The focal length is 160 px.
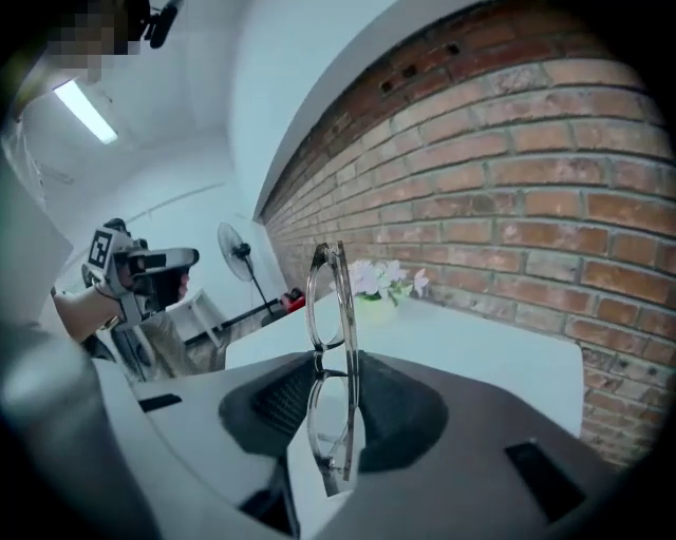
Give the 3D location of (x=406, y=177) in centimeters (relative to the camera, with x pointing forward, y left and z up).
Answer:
(35.3, -17.2, 23.9)

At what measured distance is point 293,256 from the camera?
148.6cm

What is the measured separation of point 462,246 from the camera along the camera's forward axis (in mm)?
307

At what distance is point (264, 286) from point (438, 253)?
2413 millimetres

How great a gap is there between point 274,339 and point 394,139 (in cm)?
68.8

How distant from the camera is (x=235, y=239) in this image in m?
1.81

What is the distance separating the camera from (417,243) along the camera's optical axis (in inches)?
15.94

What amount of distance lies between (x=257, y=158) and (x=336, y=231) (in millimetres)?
737

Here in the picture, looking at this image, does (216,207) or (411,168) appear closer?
(411,168)

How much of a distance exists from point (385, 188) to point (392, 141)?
0.13 metres

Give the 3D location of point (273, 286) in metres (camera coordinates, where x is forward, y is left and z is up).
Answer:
(2.375, 1.017, -0.230)

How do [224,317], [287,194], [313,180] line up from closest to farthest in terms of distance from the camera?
[313,180] → [287,194] → [224,317]

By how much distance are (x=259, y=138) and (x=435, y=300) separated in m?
1.12

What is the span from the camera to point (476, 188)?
9.22 inches

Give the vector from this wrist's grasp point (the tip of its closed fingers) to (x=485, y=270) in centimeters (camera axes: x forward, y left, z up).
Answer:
(17.1, -33.0, 5.6)

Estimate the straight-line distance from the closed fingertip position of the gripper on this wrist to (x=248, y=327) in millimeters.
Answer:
2415

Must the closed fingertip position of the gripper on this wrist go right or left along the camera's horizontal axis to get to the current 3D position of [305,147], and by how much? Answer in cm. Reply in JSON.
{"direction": "left", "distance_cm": 14.5}

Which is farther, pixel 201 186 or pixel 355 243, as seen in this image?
pixel 201 186

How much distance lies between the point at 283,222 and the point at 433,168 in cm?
126.5

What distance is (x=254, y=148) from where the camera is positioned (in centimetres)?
80.1

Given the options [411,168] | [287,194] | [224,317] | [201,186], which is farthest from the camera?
[224,317]

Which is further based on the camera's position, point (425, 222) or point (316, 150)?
point (316, 150)

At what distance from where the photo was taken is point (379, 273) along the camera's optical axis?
0.34 meters

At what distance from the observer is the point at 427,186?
319 mm

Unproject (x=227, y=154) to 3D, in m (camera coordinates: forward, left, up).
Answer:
(1.685, 1.570, 1.667)

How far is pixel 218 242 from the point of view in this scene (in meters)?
1.90

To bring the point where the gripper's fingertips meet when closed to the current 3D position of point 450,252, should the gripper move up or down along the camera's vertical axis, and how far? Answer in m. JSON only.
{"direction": "up", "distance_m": 0.099}
